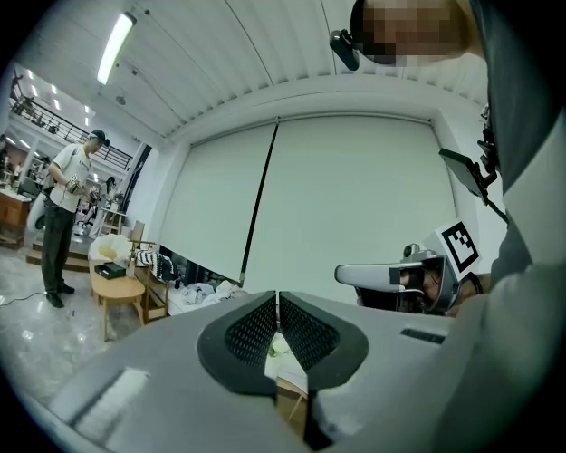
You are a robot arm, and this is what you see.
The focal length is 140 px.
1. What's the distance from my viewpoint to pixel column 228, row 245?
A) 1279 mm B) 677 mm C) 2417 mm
A)
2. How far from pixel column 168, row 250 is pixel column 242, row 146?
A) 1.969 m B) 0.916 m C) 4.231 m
A)
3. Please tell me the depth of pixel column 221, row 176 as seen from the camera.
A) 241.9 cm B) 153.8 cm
B)
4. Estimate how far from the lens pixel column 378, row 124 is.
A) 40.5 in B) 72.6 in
A)
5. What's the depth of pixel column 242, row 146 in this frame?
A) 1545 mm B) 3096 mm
A)
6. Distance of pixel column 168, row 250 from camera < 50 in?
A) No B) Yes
A)
